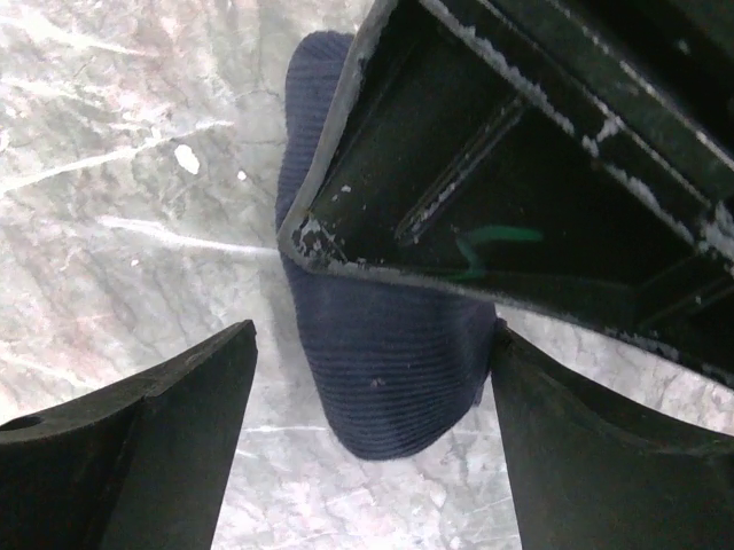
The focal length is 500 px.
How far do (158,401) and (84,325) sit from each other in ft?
0.307

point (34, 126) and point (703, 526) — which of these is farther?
point (34, 126)

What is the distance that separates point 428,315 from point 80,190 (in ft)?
0.346

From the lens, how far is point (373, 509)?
226 millimetres

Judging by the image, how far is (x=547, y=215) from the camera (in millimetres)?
82

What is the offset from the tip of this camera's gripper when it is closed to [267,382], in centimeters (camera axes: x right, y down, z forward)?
(-3.7, 2.1, 3.5)

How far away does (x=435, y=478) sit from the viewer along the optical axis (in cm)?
22.1

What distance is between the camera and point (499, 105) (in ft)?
0.249

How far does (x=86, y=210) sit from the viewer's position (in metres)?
0.147

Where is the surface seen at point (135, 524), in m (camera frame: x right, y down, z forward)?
(-0.037, 0.040, 0.082)

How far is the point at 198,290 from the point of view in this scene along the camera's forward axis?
6.43 inches

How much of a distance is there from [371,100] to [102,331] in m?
0.128

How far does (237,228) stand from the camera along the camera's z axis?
0.155 m

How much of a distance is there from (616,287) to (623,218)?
1.3 centimetres

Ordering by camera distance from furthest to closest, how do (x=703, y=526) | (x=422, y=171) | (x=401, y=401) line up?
(x=401, y=401), (x=422, y=171), (x=703, y=526)

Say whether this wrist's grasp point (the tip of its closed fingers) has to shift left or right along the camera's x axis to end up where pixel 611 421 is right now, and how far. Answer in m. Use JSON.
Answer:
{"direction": "right", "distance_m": 0.037}

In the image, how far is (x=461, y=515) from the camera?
236mm

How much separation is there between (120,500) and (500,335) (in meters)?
0.094

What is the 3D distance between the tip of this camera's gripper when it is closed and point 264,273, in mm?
41

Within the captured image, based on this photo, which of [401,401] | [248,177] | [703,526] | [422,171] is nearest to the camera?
[703,526]

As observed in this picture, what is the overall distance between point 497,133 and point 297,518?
20.1 cm

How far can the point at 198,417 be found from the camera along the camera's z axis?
0.107 meters

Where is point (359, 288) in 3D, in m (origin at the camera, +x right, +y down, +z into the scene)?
(-0.002, 0.003, 0.116)

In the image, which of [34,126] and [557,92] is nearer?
[557,92]

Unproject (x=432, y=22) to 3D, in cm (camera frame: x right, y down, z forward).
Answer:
(1.0, -3.8, 7.4)

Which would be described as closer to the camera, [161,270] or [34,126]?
[34,126]

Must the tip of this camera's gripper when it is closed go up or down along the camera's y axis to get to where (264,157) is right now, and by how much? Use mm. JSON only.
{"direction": "up", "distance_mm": 52}
